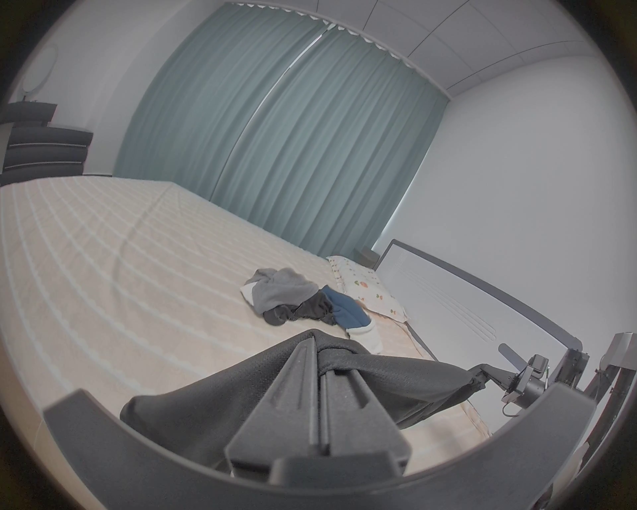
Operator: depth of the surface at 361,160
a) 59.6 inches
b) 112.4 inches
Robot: a) 59.6 inches
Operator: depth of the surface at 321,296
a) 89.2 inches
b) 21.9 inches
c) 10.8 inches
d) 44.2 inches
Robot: b) 21.9 inches
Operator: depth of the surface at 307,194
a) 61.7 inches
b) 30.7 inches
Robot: a) 61.7 inches
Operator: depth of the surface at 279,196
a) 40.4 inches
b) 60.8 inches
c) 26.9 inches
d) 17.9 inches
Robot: b) 60.8 inches
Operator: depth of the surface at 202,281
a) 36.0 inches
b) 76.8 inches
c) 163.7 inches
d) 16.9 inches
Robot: d) 16.9 inches
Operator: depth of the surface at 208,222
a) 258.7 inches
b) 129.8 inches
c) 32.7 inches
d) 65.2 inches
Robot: c) 32.7 inches
